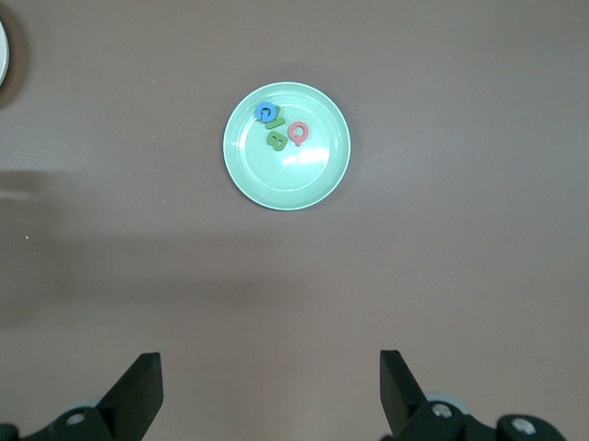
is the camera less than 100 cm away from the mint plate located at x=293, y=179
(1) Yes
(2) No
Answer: 1
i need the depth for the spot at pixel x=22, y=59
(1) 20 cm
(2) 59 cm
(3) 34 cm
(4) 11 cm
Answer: 2
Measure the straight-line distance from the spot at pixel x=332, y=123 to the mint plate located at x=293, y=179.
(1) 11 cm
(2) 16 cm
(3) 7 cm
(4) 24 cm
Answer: 1
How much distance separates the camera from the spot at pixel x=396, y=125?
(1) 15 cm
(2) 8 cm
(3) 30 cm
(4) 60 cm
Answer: 4
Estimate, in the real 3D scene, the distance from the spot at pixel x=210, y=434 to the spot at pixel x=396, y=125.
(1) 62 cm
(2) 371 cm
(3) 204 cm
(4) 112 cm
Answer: 1
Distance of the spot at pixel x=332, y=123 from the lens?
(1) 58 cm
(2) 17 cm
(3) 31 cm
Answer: 1
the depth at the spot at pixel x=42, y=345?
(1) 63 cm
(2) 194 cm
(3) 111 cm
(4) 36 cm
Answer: 1
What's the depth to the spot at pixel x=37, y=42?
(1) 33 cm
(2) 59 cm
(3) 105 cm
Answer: 2
